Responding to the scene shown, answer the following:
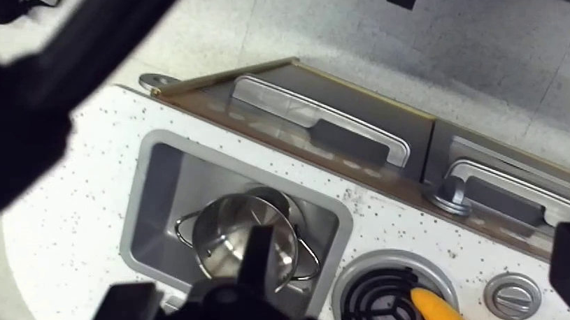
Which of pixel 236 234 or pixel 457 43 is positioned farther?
pixel 457 43

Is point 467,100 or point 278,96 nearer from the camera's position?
point 278,96

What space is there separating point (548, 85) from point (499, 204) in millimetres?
504

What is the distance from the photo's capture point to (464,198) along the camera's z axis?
54.8 cm

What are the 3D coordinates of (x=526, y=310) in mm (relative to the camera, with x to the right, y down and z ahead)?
(238, 149, 481)

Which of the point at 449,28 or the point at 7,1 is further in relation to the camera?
the point at 7,1

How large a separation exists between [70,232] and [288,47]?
2.103 ft

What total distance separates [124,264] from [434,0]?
0.76m

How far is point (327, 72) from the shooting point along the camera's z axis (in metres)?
1.12

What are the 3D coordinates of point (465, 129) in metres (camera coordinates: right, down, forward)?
(0.360, -0.061, 0.999)

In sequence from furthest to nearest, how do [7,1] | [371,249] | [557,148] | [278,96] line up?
[7,1], [557,148], [278,96], [371,249]

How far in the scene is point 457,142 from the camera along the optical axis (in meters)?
0.84

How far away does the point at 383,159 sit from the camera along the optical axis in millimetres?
635

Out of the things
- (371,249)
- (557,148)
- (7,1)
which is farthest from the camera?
(7,1)

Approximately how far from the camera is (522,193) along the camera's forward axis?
604 millimetres

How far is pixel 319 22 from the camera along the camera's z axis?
1.11 metres

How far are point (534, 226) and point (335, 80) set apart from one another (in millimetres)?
582

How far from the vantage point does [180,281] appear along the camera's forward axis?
0.63 m

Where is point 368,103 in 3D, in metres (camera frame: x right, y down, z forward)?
(0.153, -0.103, 0.933)

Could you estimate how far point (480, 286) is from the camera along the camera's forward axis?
508 millimetres

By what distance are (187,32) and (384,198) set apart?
2.761 feet

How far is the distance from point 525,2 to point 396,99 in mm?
308

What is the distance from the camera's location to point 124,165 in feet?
2.06
